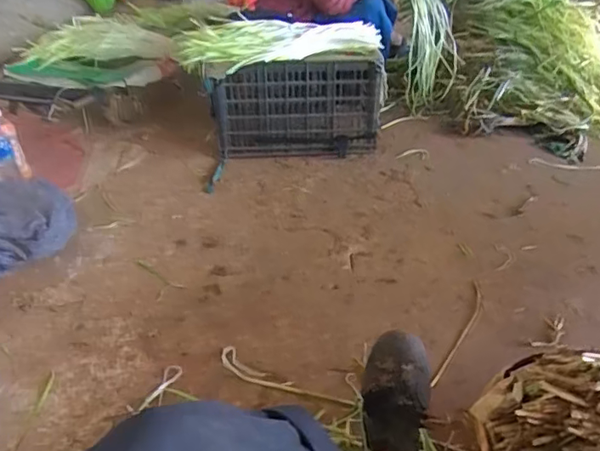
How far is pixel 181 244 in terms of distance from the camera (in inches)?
50.97

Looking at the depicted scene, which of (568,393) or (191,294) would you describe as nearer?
(568,393)

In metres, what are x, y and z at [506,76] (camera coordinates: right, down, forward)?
(0.731, -0.527, 1.847)

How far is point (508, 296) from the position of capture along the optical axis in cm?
108.1

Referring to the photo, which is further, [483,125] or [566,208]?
[483,125]

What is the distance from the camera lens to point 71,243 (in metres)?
1.284

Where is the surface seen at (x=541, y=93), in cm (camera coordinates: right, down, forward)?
(86.2, -47.1, 186.4)

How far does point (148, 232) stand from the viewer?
4.340 ft

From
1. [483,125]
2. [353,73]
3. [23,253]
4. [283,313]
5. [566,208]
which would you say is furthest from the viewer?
[483,125]

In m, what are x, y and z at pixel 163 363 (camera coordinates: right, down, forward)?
(-0.252, 0.256, 0.968)

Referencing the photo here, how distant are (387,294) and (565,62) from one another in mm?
1382

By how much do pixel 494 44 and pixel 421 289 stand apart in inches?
48.62

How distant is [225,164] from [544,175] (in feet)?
3.174

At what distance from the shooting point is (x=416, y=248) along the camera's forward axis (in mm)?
1241

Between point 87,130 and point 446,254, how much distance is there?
1.385 m

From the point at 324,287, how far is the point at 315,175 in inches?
20.54

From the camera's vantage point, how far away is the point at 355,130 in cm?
165.4

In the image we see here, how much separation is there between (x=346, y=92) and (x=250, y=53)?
318 mm

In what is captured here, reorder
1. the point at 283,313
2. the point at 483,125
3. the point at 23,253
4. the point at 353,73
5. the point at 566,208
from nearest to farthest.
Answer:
the point at 283,313
the point at 23,253
the point at 566,208
the point at 353,73
the point at 483,125

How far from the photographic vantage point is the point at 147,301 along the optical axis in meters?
1.105

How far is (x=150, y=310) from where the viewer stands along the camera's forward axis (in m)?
1.087

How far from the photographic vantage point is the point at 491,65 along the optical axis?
191.0 cm

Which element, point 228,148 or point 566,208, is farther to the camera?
point 228,148
